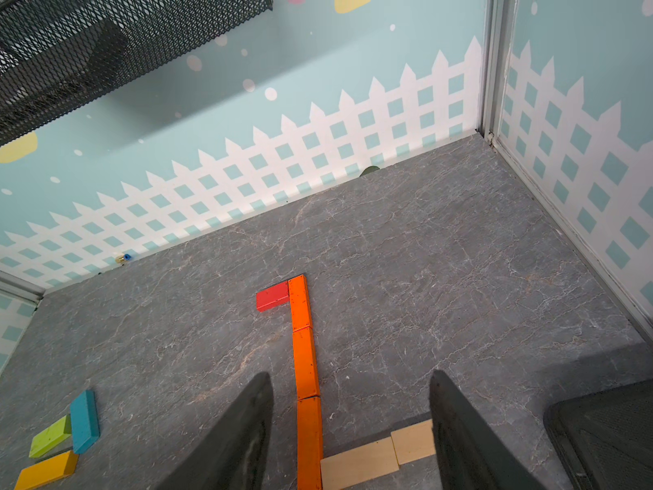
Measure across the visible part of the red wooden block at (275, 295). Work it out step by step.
Actual size ≈ 6.2 cm
Endpoints: (256, 302), (288, 291)
Apparent size = √((288 - 256)² + (302 - 291)²) = 34 px
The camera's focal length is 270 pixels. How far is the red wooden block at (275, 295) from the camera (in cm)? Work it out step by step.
Depth = focal length × actual size / apparent size = 270 × 6.2 / 34 = 49.2 cm
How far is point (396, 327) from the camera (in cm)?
40.4
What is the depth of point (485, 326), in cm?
37.0
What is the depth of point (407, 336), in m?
0.392
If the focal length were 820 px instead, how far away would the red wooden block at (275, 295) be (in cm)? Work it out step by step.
Depth = focal length × actual size / apparent size = 820 × 6.2 / 34 = 149.5 cm
